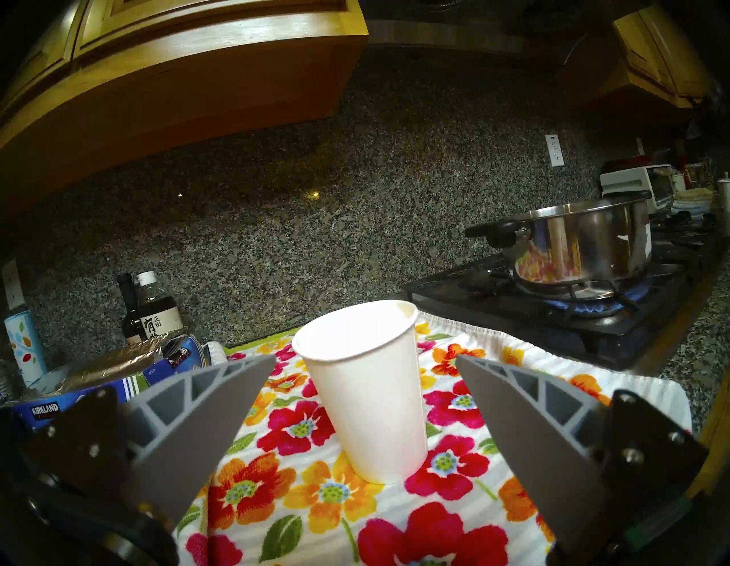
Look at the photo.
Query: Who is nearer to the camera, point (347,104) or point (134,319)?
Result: point (134,319)
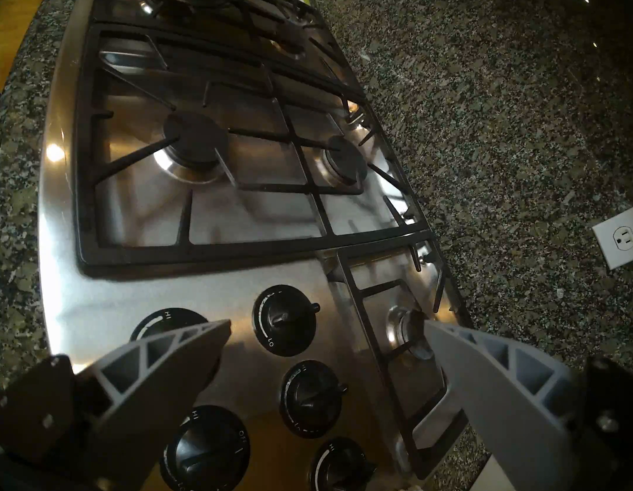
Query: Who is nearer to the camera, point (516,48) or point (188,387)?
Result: point (188,387)
